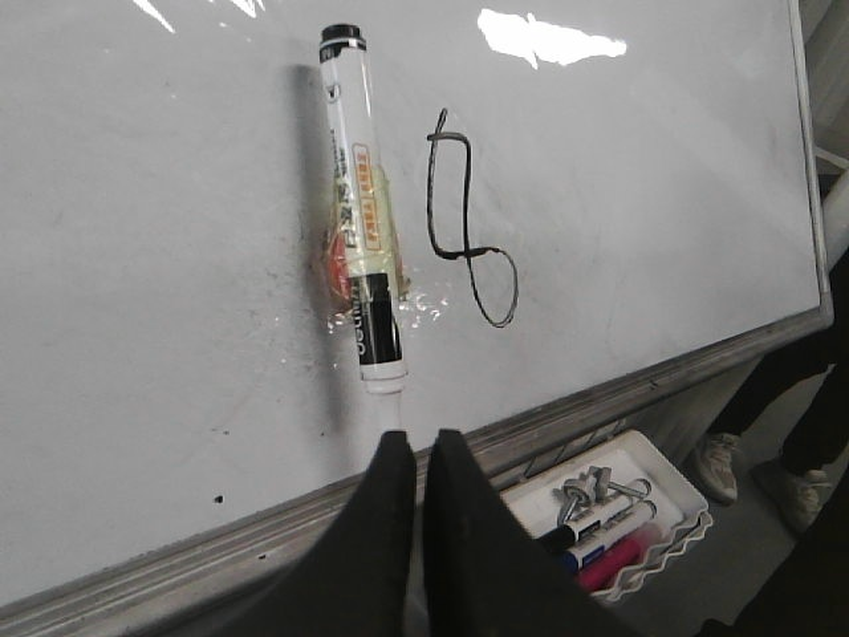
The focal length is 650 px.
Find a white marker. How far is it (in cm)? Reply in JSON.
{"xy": [366, 228], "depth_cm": 20.4}
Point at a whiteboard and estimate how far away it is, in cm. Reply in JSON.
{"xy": [178, 374], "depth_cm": 18.5}
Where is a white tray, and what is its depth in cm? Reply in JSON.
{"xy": [629, 454], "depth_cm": 58.8}
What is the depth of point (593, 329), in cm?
33.3
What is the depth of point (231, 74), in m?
0.199
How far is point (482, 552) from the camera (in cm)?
7.6
